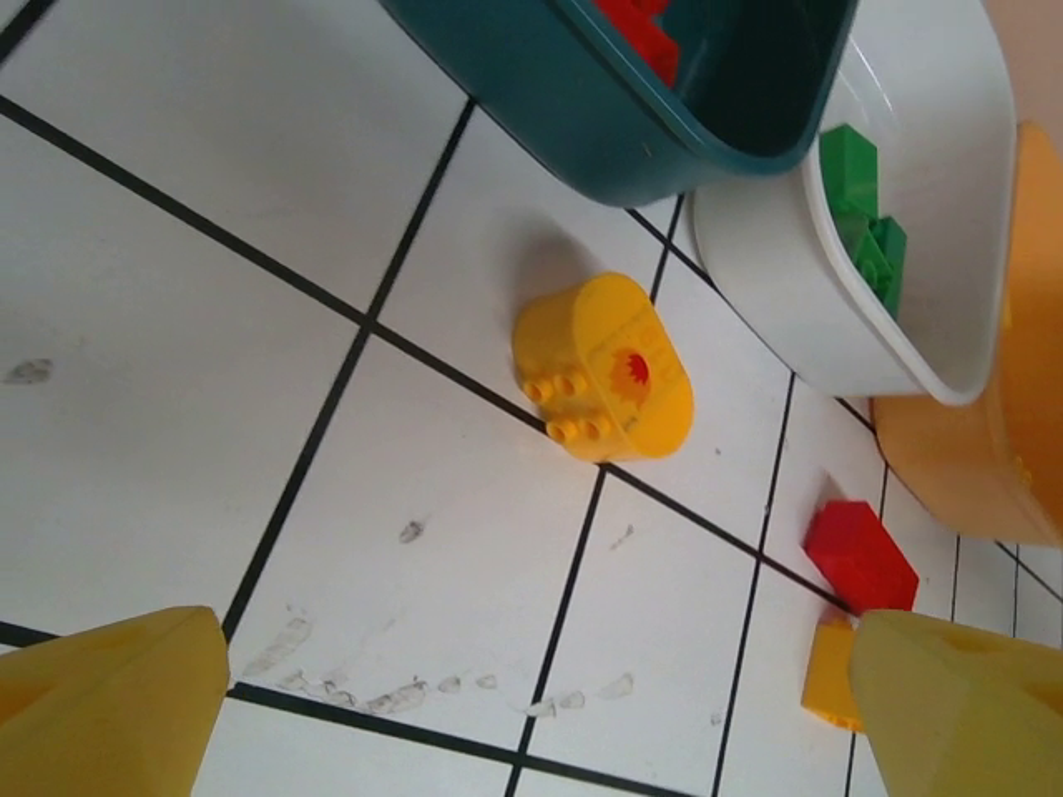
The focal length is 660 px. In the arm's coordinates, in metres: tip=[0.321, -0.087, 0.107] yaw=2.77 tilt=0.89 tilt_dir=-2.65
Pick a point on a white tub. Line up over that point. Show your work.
White tub: at (920, 87)
Going straight down, the gripper lands at: (299, 585)
Error right in the image ≈ 0.338 m
Error up in the image ≈ 0.267 m
Image right, in the arm's axes = (cos(yaw), sin(yaw)) = (cos(2.77), sin(2.77)) = (-0.932, 0.363)
Image up, in the arm's axes = (-sin(yaw), cos(yaw)) = (-0.363, -0.932)
Move = error right × image right + error up × image up = 0.338 × (-0.932, 0.363) + 0.267 × (-0.363, -0.932) = (-0.412, -0.126) m
Goal = tip + move = (0.321, -0.087) + (-0.412, -0.126) = (-0.091, -0.213) m
Length of the move = √((-0.412)² + (-0.126)²) = 0.431 m
Already lined up (within 0.02 m)? 0.431 ≥ 0.02, so no
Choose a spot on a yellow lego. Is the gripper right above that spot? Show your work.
Yellow lego: at (600, 366)
Going straight down, the gripper lands at: (299, 585)
Error right in the image ≈ 0.076 m
Error up in the image ≈ 0.063 m
Image right, in the arm's axes = (cos(yaw), sin(yaw)) = (cos(2.77), sin(2.77)) = (-0.932, 0.363)
Image up, in the arm's axes = (-sin(yaw), cos(yaw)) = (-0.363, -0.932)
Move = error right × image right + error up × image up = 0.076 × (-0.932, 0.363) + 0.063 × (-0.363, -0.932) = (-0.094, -0.031) m
Goal = tip + move = (0.321, -0.087) + (-0.094, -0.031) = (0.227, -0.118) m
Length of the move = √((-0.094)² + (-0.031)²) = 0.099 m
Lined up (within 0.02 m)? 0.099 ≥ 0.02, so no
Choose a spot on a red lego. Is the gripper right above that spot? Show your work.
Red lego: at (851, 547)
Going straight down, the gripper lands at: (299, 585)
Error right in the image ≈ 0.237 m
Error up in the image ≈ 0.003 m
Image right, in the arm's axes = (cos(yaw), sin(yaw)) = (cos(2.77), sin(2.77)) = (-0.932, 0.363)
Image up, in the arm's axes = (-sin(yaw), cos(yaw)) = (-0.363, -0.932)
Move = error right × image right + error up × image up = 0.237 × (-0.932, 0.363) + 0.003 × (-0.363, -0.932) = (-0.222, 0.083) m
Goal = tip + move = (0.321, -0.087) + (-0.222, 0.083) = (0.099, -0.004) m
Length of the move = √((-0.222)² + 0.083²) = 0.237 m
Lined up (within 0.02 m)? 0.237 ≥ 0.02, so no
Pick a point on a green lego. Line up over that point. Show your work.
Green lego: at (847, 153)
Going straight down, the gripper lands at: (299, 585)
Error right in the image ≈ 0.230 m
Error up in the image ≈ 0.184 m
Image right, in the arm's axes = (cos(yaw), sin(yaw)) = (cos(2.77), sin(2.77)) = (-0.932, 0.363)
Image up, in the arm's axes = (-sin(yaw), cos(yaw)) = (-0.363, -0.932)
Move = error right × image right + error up × image up = 0.230 × (-0.932, 0.363) + 0.184 × (-0.363, -0.932) = (-0.281, -0.088) m
Goal = tip + move = (0.321, -0.087) + (-0.281, -0.088) = (0.040, -0.175) m
Length of the move = √((-0.281)² + (-0.088)²) = 0.294 m
Already lined up (within 0.02 m)? 0.294 ≥ 0.02, so no
